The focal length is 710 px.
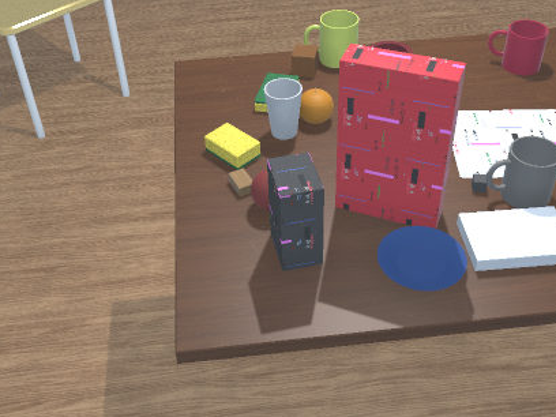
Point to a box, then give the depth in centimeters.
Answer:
(395,132), 111.2 centimeters

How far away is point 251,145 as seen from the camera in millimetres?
1349

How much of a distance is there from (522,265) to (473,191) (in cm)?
18.6

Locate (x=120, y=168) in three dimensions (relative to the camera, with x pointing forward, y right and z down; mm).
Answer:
(2490, -552, -141)

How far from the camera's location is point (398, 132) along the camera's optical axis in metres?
1.111

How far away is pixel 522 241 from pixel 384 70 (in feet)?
1.203

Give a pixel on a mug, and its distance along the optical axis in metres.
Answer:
(525, 177), 1.206 metres

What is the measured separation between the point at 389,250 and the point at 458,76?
30.8 cm

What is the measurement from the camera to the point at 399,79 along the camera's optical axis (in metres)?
1.046

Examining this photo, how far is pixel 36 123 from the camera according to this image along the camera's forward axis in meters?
2.584

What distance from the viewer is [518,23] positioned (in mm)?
1554

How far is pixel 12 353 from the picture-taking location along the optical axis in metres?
1.933

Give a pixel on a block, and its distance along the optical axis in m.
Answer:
[304,60], 1.549 m

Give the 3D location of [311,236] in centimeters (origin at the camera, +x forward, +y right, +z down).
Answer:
(112.2, 5.2, 4.3)

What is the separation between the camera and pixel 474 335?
1936 mm

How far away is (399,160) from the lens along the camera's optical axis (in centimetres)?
114.5
